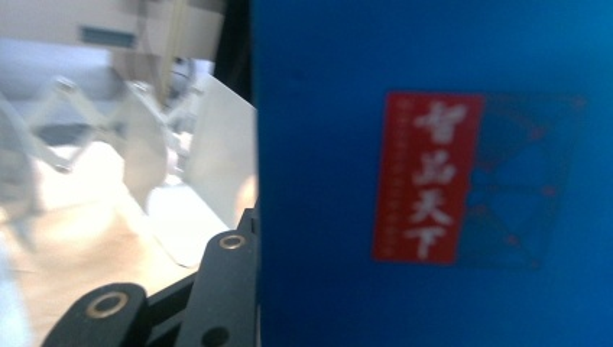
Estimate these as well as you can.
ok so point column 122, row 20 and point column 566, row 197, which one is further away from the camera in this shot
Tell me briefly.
Point column 122, row 20 is farther.

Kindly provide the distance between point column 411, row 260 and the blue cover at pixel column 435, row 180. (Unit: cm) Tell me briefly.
About 1.3 cm apart.

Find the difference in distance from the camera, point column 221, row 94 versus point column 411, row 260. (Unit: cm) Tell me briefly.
Depth difference is 34.1 cm.

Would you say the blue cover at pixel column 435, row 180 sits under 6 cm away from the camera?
Yes

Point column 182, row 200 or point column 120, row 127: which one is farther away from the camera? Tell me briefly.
Point column 182, row 200 lies farther out.

